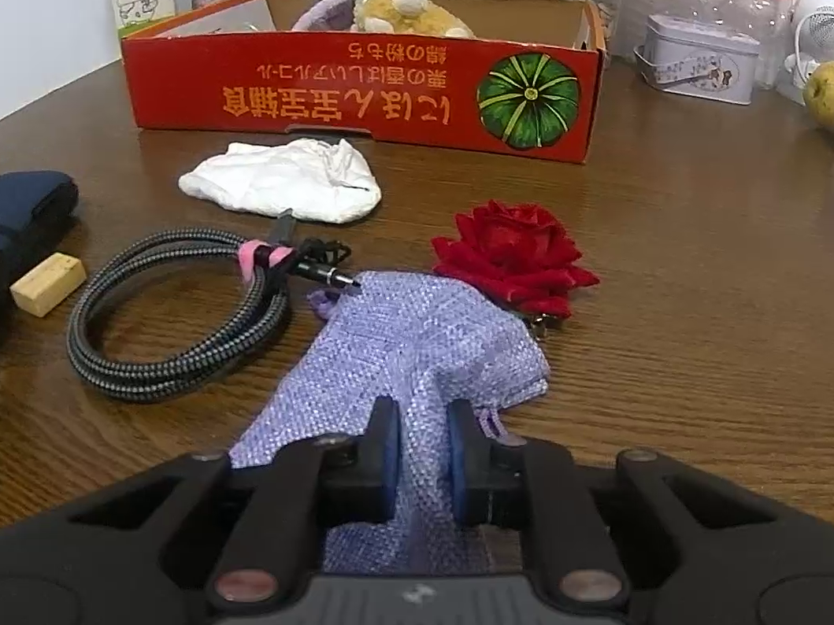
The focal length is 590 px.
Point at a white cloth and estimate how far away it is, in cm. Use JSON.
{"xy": [325, 182], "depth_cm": 29.0}
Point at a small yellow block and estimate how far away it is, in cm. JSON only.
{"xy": [58, 274], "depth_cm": 22.0}
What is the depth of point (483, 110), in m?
0.33
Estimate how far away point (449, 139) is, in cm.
34.7
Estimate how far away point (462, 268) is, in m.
0.21
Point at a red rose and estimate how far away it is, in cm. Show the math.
Location: (513, 253)
Edges: (457, 225), (588, 286)
Size in pixels = √((588 - 457)² + (286 - 225)²) = 145 px
Real size ≈ 5.3 cm
Depth = focal length · real size / size in pixels = 590 · 5.3 / 145 = 21.6 cm
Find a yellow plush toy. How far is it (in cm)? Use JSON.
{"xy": [387, 8], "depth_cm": 40.2}
